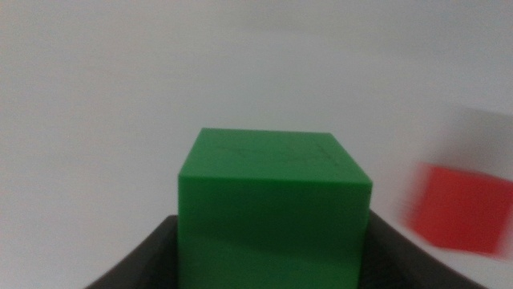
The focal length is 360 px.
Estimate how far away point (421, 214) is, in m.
0.237
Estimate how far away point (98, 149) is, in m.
0.255
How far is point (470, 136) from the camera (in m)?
0.267
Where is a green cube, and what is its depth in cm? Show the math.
Pixel: (275, 187)
Opposite edges: (179, 208), (368, 211)
Apparent size = sqrt((368 - 179)**2 + (211 - 208)**2) = 189 px
Real size ~ 5.1 cm
Depth = focal length * real size / apparent size = 360 * 5.1 / 189 = 9.7 cm
